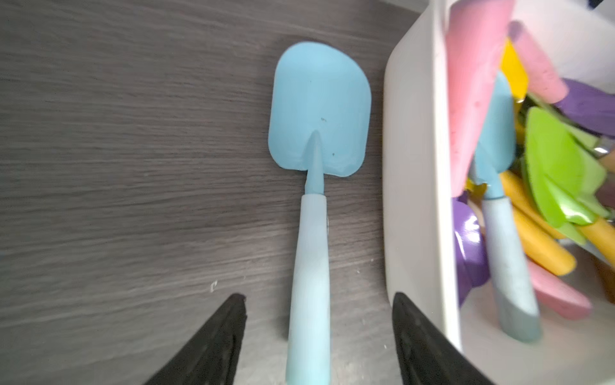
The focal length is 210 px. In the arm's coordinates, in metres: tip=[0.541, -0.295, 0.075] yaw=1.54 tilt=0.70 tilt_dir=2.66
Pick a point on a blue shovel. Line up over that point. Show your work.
Blue shovel: at (319, 110)
Spot straight below the gripper: (293, 284)
Offset right in the picture ≈ 0.019 m
Offset up in the picture ≈ 0.109 m
Picture right, in the arm's axes = (cos(yaw), sin(yaw)) = (cos(1.54), sin(1.54)) = (0.031, 1.000)
Picture up, in the arm's axes = (-sin(yaw), cos(yaw)) = (-1.000, 0.031)
Move = offset right × picture right + offset up × picture up = 0.019 × (0.031, 1.000) + 0.109 × (-1.000, 0.031) = (-0.108, 0.022) m
Target = tip + move = (0.541, -0.295) + (-0.108, 0.022) = (0.433, -0.273) m
Length of the move = √((-0.108)² + 0.022²) = 0.110 m
Lined up before moving (within 0.02 m)? 0.110 ≥ 0.02, so no
